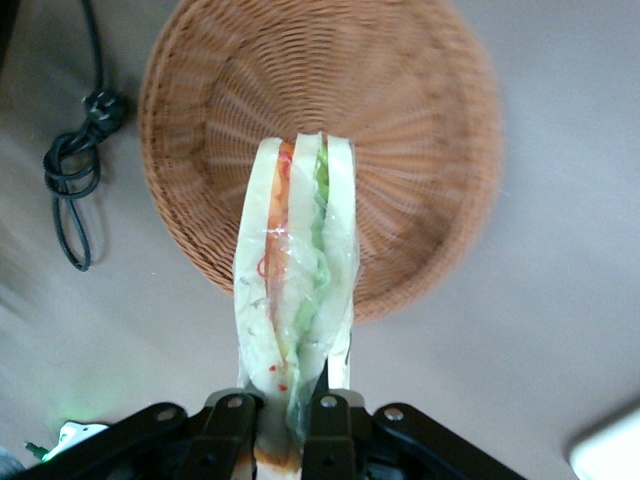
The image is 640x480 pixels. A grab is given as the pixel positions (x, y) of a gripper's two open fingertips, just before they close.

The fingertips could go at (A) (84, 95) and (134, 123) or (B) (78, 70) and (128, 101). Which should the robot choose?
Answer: A

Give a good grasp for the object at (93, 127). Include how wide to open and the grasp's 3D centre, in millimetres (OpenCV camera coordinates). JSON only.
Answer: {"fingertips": [[80, 102], [129, 130]], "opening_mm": 58, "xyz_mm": [-214, -126, 378]}

